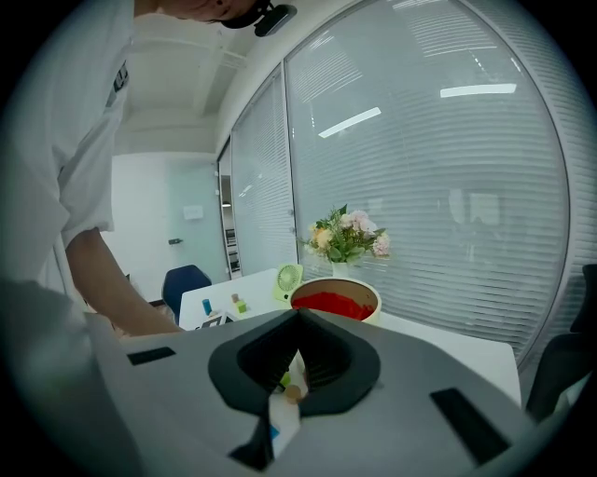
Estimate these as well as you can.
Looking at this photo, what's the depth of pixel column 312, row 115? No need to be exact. 0.56 meters
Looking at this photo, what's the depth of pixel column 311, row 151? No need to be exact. 0.61 meters
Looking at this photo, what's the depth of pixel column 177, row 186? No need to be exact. 1.66 meters
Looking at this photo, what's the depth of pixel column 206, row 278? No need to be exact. 1.10 meters
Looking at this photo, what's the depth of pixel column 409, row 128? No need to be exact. 0.30 meters
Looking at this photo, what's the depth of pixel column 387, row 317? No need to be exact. 0.40 meters
